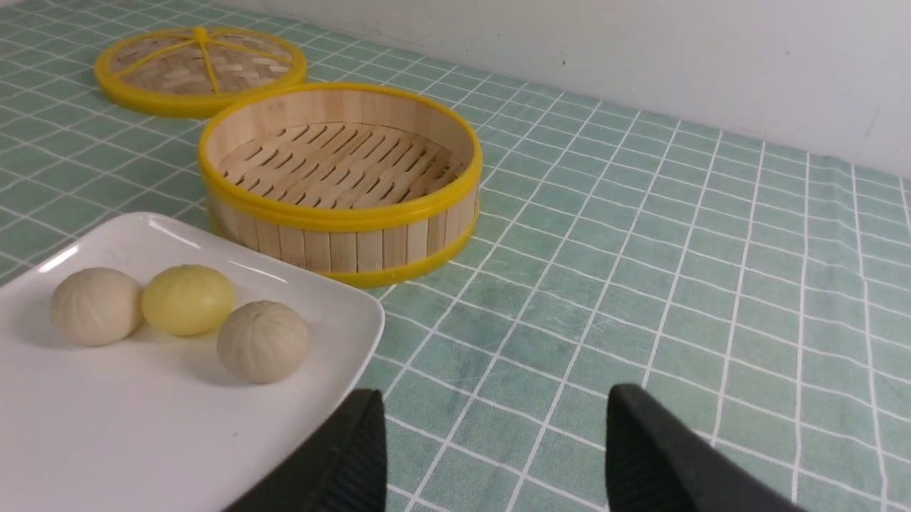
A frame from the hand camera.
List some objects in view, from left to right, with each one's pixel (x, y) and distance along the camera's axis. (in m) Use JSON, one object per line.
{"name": "white tray", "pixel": [150, 421], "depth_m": 0.362}
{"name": "yellow bun", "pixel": [184, 300], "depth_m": 0.391}
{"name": "woven bamboo lid", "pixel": [196, 72], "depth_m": 0.680}
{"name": "bamboo steamer basket", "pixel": [358, 185], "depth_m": 0.538}

